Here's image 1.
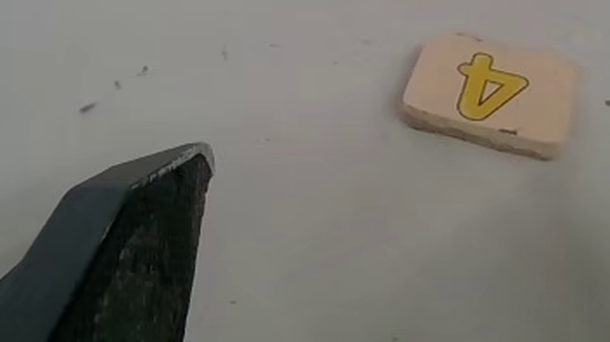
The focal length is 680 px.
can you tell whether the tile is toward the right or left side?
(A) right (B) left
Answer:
A
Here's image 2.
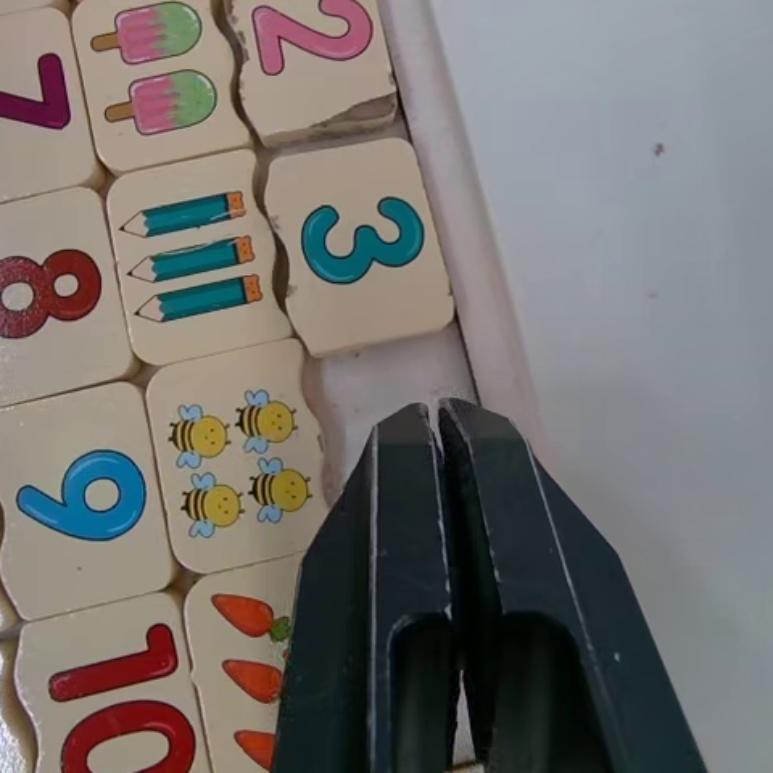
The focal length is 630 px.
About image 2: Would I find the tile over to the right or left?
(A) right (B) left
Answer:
B
